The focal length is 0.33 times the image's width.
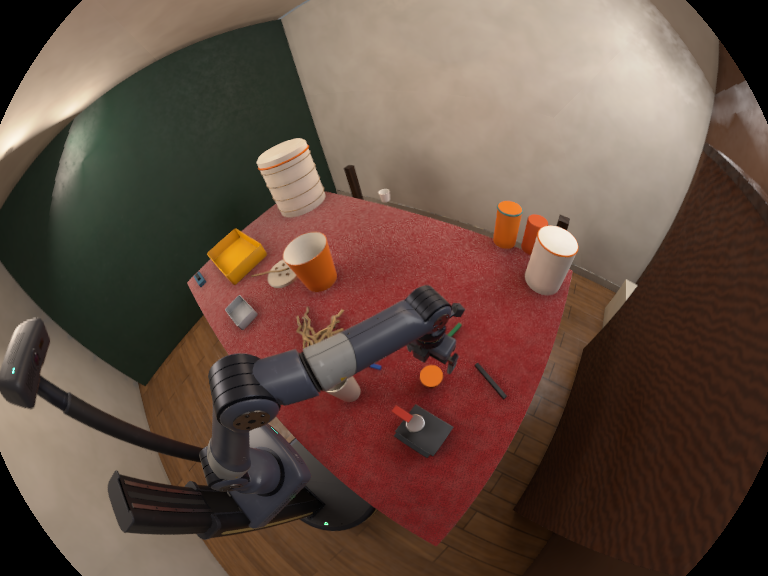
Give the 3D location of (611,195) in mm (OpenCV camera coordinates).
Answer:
(1518, -617, 1109)

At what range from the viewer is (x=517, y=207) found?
0.92 metres

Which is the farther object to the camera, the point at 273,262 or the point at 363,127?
the point at 363,127

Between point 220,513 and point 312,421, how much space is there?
443 mm

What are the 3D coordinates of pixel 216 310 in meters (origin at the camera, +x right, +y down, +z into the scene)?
(-0.899, 0.121, 1.142)

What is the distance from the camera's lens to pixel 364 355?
1.193ft

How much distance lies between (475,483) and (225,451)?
0.63 meters

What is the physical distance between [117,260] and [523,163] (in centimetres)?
335.2

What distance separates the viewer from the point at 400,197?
8.249ft

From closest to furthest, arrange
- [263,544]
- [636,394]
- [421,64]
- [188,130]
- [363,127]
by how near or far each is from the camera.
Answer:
[636,394], [263,544], [421,64], [188,130], [363,127]

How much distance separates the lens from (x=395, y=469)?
0.59m

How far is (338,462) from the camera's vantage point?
629 mm

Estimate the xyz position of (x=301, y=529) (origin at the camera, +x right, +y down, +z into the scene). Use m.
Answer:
(-0.495, 1.448, 0.952)

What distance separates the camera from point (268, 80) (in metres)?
1.70

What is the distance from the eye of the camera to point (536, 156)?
133.5 cm

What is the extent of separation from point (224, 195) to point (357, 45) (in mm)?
1815

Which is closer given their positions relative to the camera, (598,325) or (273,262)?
(273,262)

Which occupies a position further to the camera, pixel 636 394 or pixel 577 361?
pixel 577 361

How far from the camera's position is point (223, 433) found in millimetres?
290

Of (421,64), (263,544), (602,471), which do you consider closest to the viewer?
(602,471)

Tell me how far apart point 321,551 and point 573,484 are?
137.4 centimetres

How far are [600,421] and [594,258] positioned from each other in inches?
54.98

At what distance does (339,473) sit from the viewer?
23.86 inches
